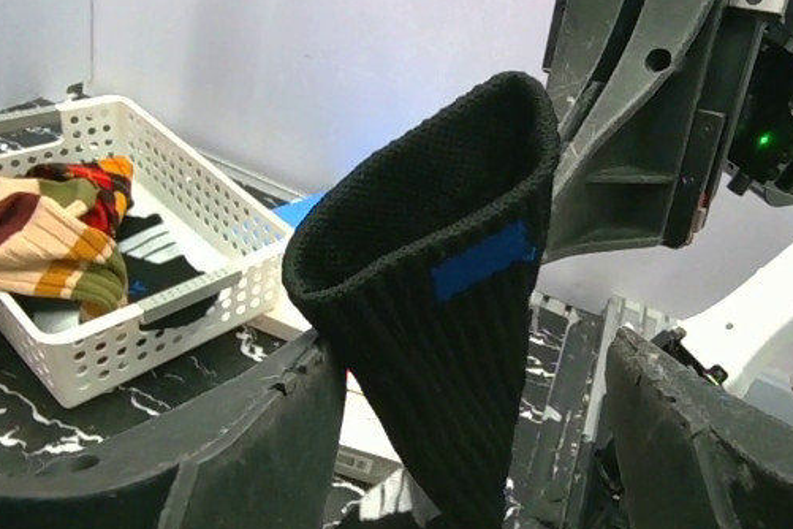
how far do I still have to push forward to be even with the white basket @ (84,358)
(in inches)
=> 6.5
For the next grasp on the white basket @ (84,358), shift left or shift right?
=> left
Is the black sock @ (466,254) inside 0.51 inches of the manipulator's finger tips?
=> no
